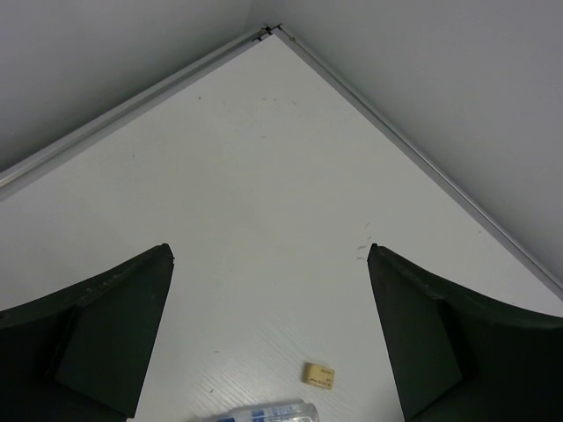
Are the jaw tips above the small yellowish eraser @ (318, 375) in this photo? yes
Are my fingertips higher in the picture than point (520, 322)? yes
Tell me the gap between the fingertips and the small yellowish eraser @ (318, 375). roughly 0.305 metres
